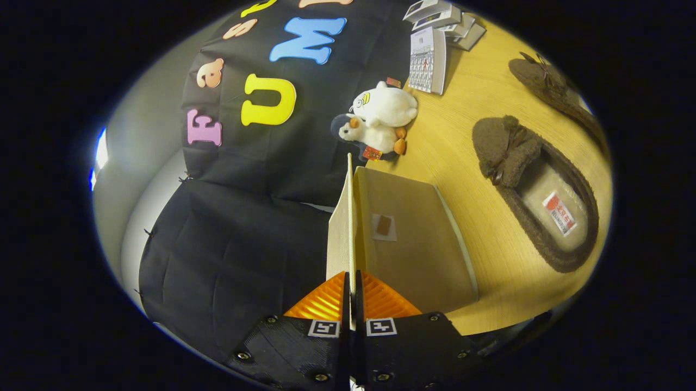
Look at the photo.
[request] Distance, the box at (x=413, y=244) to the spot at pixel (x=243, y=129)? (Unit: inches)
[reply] About 39.2 in apart.
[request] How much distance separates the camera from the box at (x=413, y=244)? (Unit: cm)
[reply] Around 20.6 cm.
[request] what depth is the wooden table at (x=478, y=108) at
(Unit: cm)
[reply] 22.2 cm, roughly.
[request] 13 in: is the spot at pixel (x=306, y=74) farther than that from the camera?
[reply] Yes
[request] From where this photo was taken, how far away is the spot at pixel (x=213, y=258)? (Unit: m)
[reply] I'd estimate 0.633 m.
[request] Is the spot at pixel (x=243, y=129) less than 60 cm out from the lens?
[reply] No
